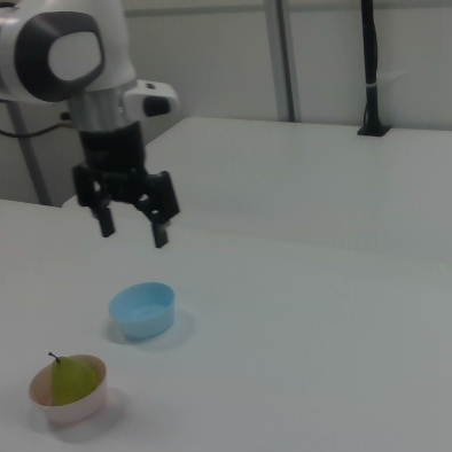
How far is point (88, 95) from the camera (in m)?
0.799
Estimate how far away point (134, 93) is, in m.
0.819
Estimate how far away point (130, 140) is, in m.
0.849
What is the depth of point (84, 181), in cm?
92.4
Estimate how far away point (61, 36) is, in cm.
70.4
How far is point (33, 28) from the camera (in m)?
0.693
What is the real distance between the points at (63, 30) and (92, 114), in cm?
11.9
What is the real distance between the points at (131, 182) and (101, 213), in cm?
9.1
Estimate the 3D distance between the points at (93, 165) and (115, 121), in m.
0.070
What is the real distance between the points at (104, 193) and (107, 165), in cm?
5.9
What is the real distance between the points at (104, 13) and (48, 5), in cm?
6.9
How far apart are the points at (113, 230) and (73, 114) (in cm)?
19.5
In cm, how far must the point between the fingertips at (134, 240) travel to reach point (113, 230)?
4.4
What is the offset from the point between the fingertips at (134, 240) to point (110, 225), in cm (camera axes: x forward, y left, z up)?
1.6, 3.7, 2.1
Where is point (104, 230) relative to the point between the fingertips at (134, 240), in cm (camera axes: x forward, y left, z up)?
0.8, 4.2, 1.5
